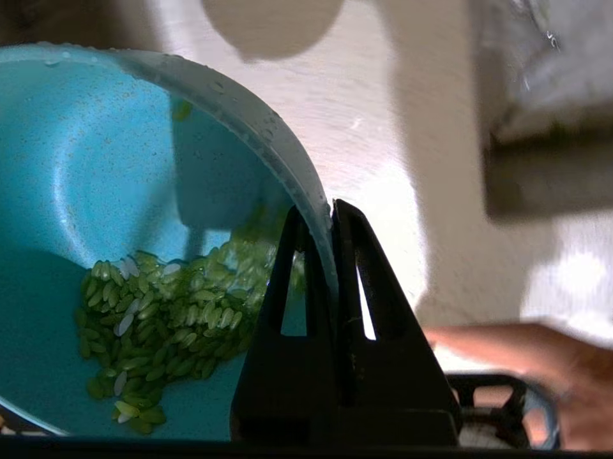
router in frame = False.
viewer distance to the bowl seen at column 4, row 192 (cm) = 14
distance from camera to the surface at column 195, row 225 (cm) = 17
